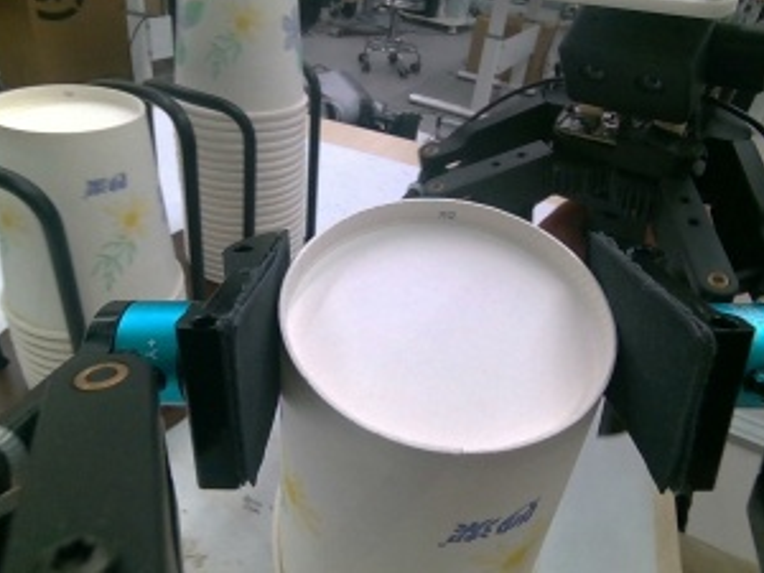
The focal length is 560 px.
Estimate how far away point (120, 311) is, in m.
0.085
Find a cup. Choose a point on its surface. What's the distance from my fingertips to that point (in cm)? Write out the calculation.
Where the fingertips would meet: pixel (434, 303), depth ≈ 11.4 cm
Cup: pixel (444, 393), depth ≈ 7.7 cm
Forward = object depth - fingertip depth = 7.7 - 11.4 = -3.7 cm
Right of the fingertips ≈ -0.2 cm
Down from the fingertips ≈ 1.0 cm
Distance = √(forward² + right² + down²) = √((-3.7)² + (-0.2)² + 1.0²) = 3.8 cm
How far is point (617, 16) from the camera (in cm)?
16.0
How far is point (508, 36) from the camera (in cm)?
266.6
